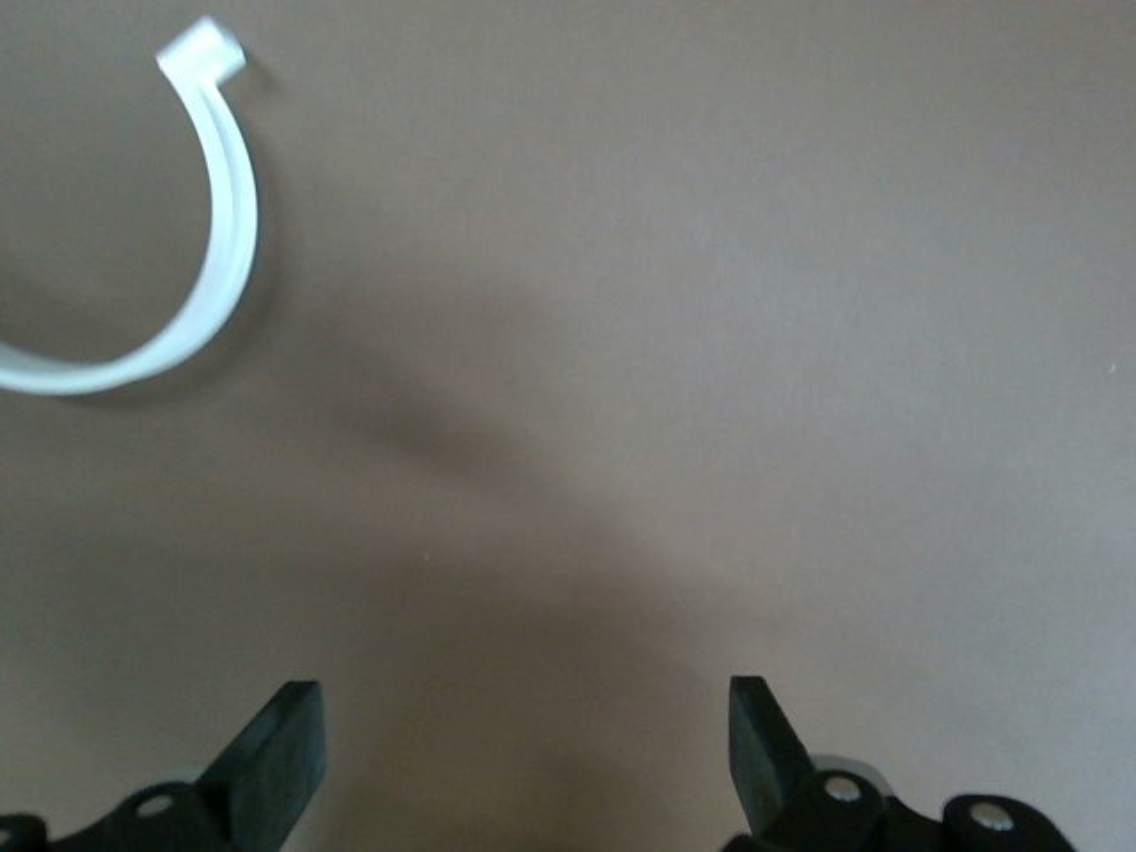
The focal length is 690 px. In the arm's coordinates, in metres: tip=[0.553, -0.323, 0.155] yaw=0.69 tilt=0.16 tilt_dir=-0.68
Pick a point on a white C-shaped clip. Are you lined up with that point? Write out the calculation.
White C-shaped clip: pixel (203, 57)
Going straight down, the gripper lands at: (539, 482)
Gap right in the picture ≈ -0.121 m
Gap up in the picture ≈ 0.178 m
Picture right, in the arm's axes = (cos(yaw), sin(yaw)) = (cos(0.69), sin(0.69)) = (0.771, 0.637)
Picture up, in the arm's axes = (-sin(yaw), cos(yaw)) = (-0.637, 0.771)
Move = gap right × picture right + gap up × picture up = -0.121 × (0.771, 0.637) + 0.178 × (-0.637, 0.771) = (-0.207, 0.060) m
Goal = tip + move = (0.553, -0.323) + (-0.207, 0.060) = (0.346, -0.263) m
Distance to move = √((-0.207)² + 0.060²) = 0.216 m
Lined up (within 0.02 m)? 0.216 ≥ 0.02, so no
